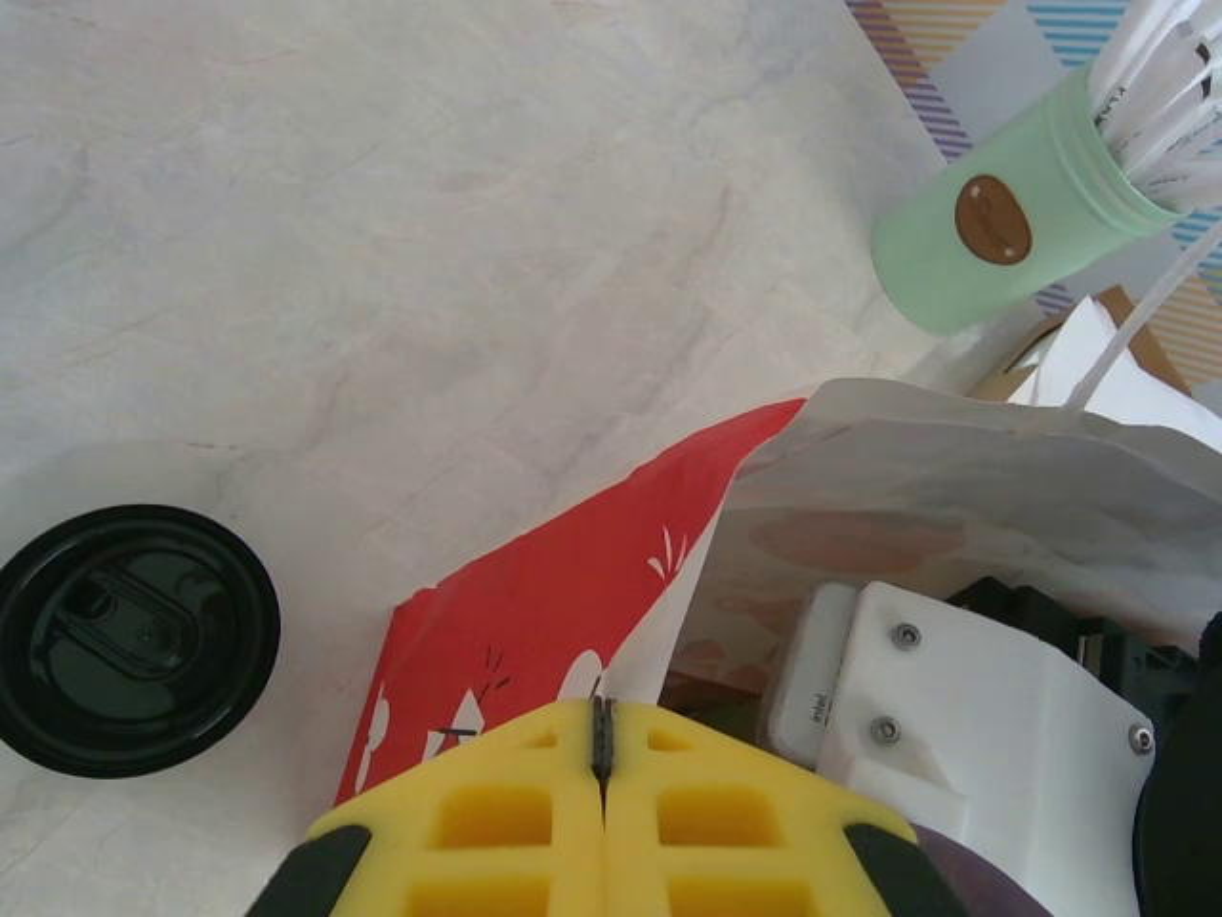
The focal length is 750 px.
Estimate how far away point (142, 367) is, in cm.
30.7
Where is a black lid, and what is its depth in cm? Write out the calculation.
Pixel: (138, 610)
Edge pixels: (139, 507), (139, 774)
Apparent span = 774 − 507 = 267 px
Real span ≈ 9.0 cm
Distance = focal length × real span / apparent span = 750 × 9.0 / 267 = 25.3 cm
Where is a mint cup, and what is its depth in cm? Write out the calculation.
Pixel: (1037, 201)
Edge pixels: (896, 302), (1111, 156)
Apparent span = √((1111 − 896)² + (302 − 156)²) = 260 px
Real span ≈ 15.1 cm
Distance = focal length × real span / apparent span = 750 × 15.1 / 260 = 43.6 cm
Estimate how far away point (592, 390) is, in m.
0.40
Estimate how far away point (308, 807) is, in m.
0.29
